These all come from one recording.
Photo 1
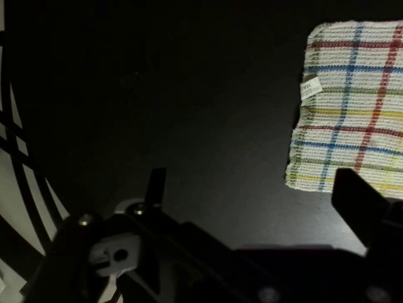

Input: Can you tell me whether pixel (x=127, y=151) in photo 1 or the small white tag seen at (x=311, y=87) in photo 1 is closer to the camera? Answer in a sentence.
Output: Between the small white tag seen at (x=311, y=87) in photo 1 and pixel (x=127, y=151) in photo 1, the nearer to the camera turns out to be the small white tag seen at (x=311, y=87) in photo 1.
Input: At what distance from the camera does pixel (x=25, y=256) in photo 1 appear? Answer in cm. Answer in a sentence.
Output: Looking through the camera, pixel (x=25, y=256) in photo 1 is about 60.6 cm away.
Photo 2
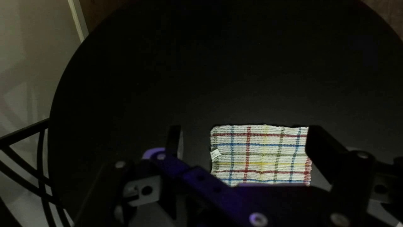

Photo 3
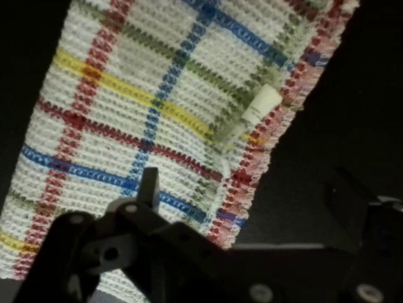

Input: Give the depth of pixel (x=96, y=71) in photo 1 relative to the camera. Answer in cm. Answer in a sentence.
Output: The z-distance from the camera to pixel (x=96, y=71) in photo 1 is 47.5 cm.
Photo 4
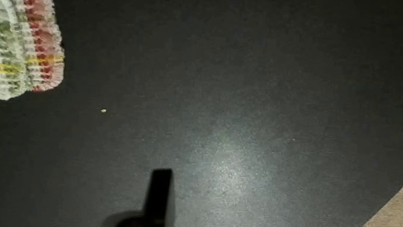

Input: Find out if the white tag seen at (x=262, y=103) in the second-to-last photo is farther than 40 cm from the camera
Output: Nope.
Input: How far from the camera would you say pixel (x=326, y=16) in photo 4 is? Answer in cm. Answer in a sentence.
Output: The picture puts pixel (x=326, y=16) in photo 4 at a depth of 31.1 cm.
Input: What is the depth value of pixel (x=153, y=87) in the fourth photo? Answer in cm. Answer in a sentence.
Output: Measured from the camera, pixel (x=153, y=87) in the fourth photo is 33.4 cm away.
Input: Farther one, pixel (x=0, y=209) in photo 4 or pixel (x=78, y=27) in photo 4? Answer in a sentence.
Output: Given pixel (x=0, y=209) in photo 4 and pixel (x=78, y=27) in photo 4, the farther one from the lens is pixel (x=0, y=209) in photo 4.
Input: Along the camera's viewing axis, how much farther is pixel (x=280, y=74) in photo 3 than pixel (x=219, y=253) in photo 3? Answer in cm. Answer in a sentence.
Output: The offset in depth of pixel (x=280, y=74) in photo 3 relative to pixel (x=219, y=253) in photo 3 is 10.1 cm.
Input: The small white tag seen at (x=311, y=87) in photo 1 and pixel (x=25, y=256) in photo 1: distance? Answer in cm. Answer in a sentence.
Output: Measured point to point, the small white tag seen at (x=311, y=87) in photo 1 and pixel (x=25, y=256) in photo 1 are 60.8 cm apart.
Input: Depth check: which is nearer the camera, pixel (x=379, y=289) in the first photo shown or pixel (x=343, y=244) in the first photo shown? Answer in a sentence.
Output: Of pixel (x=379, y=289) in the first photo shown and pixel (x=343, y=244) in the first photo shown, the shallower in depth is pixel (x=379, y=289) in the first photo shown.
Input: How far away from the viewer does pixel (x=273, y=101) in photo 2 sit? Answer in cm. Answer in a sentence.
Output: The camera depth at pixel (x=273, y=101) in photo 2 is 58.1 cm.
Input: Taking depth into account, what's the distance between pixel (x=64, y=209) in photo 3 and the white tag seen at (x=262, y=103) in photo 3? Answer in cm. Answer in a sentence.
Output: The real-world distance between pixel (x=64, y=209) in photo 3 and the white tag seen at (x=262, y=103) in photo 3 is approximately 13.7 cm.
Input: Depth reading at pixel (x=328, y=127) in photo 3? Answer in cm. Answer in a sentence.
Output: The estimated depth of pixel (x=328, y=127) in photo 3 from the camera is 19.7 cm.
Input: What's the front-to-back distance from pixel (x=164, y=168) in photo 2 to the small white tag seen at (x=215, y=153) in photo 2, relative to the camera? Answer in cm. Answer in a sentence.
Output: The offset in depth of the small white tag seen at (x=215, y=153) in photo 2 relative to pixel (x=164, y=168) in photo 2 is 52.4 cm.
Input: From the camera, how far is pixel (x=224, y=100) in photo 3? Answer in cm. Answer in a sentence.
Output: As far as I can tell, pixel (x=224, y=100) in photo 3 is 18.9 cm from the camera.
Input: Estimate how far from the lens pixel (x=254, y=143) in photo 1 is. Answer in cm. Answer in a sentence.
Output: From where the picture was taken, pixel (x=254, y=143) in photo 1 is about 47.5 cm away.
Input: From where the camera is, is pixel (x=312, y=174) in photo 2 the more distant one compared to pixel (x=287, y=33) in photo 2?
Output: Yep.
